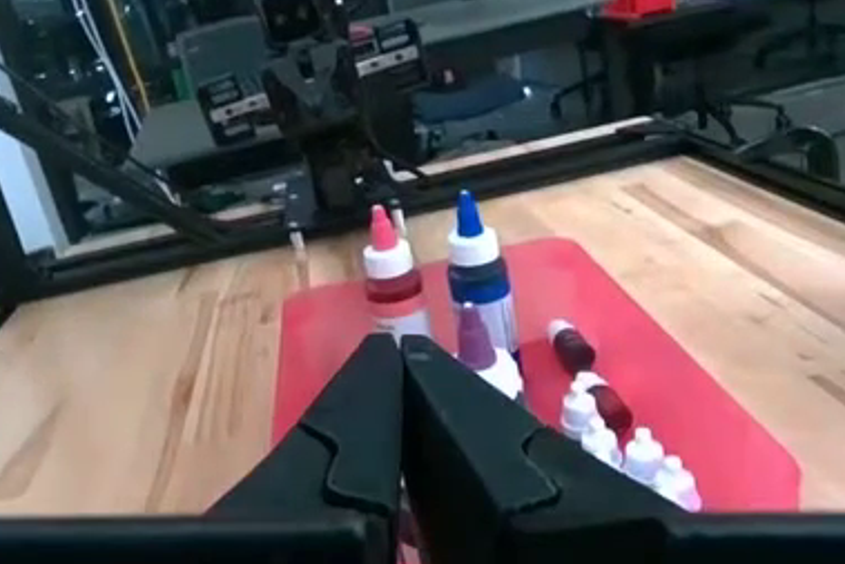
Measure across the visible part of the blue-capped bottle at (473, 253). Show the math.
Physical span ≈ 8.5 cm
Endpoints: (461, 193), (490, 339)
Apparent span = sqrt((490 - 461)^2 + (339 - 193)^2) = 149 px
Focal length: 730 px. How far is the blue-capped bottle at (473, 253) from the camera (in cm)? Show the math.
Distance from the camera = focal length * physical span / apparent span = 730 * 8.5 / 149 = 41.6 cm
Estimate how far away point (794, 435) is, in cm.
34.6
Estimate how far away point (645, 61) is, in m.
2.823
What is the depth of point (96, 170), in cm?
74.7
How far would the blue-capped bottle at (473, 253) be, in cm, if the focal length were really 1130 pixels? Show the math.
Distance from the camera = focal length * physical span / apparent span = 1130 * 8.5 / 149 = 64.5 cm
